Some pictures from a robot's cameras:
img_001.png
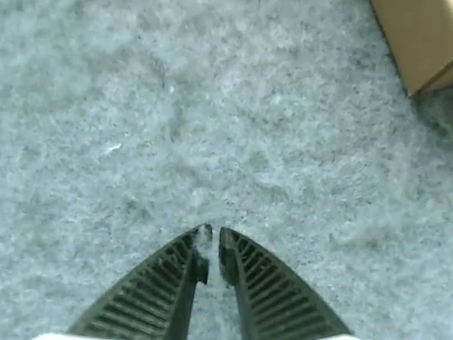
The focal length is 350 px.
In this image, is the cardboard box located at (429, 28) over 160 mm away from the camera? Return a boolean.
False
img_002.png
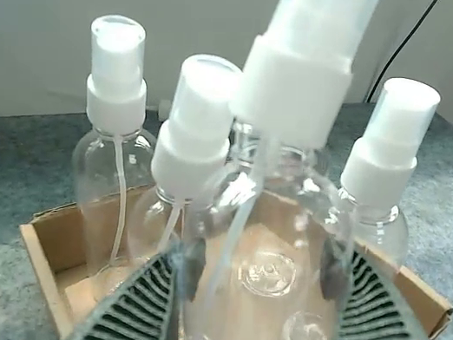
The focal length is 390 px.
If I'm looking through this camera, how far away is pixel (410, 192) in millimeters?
Approximately 332 mm
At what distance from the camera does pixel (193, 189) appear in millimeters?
Approximately 124 mm
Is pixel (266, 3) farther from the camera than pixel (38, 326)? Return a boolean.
True
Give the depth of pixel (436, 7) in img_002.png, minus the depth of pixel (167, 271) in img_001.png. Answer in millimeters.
348 mm
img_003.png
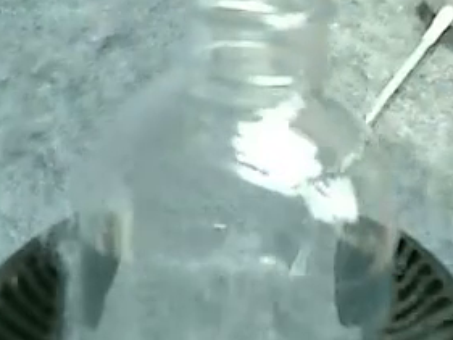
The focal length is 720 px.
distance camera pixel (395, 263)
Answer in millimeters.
Approximately 112 mm
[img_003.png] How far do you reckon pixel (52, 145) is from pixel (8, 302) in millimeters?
Approximately 132 mm
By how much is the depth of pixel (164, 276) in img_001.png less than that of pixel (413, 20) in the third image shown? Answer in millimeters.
154 mm
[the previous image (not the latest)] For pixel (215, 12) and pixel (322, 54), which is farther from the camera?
Pixel (215, 12)
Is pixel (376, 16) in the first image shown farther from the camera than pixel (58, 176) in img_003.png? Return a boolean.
False
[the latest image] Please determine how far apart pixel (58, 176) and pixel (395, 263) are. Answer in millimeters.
Approximately 140 mm
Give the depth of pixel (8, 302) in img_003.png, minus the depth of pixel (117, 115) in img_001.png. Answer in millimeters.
-45 mm
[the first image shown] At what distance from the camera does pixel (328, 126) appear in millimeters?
Approximately 138 mm
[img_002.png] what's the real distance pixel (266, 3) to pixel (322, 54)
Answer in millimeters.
Approximately 348 mm
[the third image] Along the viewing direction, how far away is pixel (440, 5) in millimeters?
Approximately 249 mm
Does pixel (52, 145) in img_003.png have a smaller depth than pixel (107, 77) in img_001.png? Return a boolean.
False
